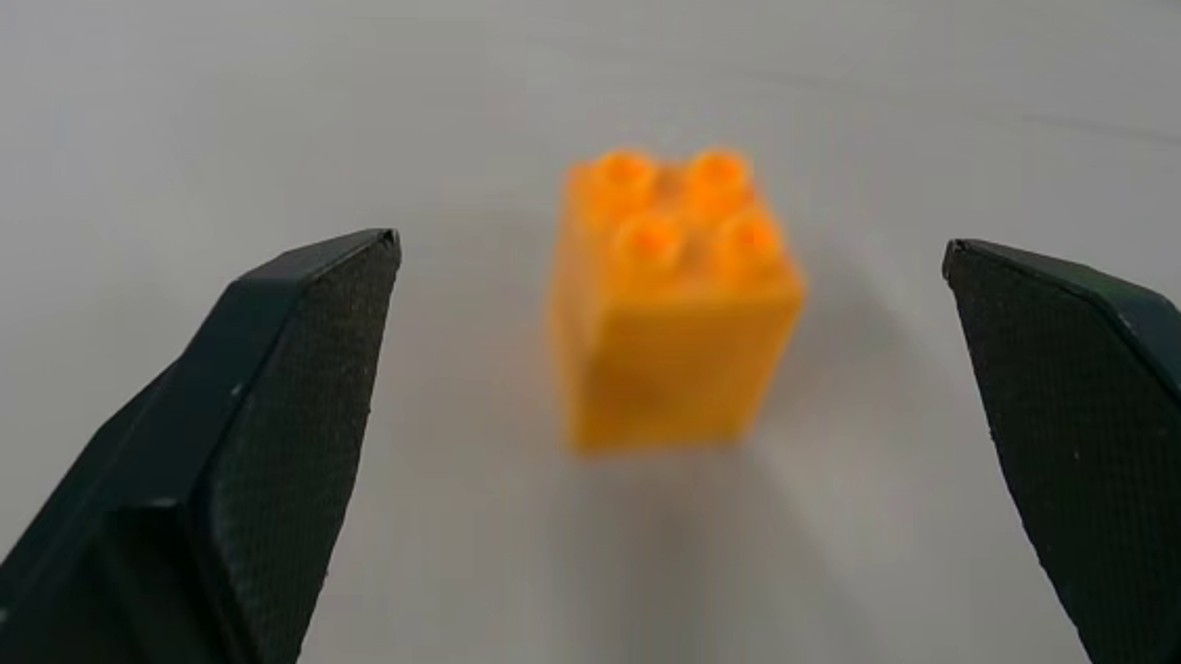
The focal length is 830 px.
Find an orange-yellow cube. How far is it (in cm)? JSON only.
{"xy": [671, 294], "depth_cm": 12.5}
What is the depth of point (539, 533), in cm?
12.8
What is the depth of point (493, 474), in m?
0.134
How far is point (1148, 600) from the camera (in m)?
0.066
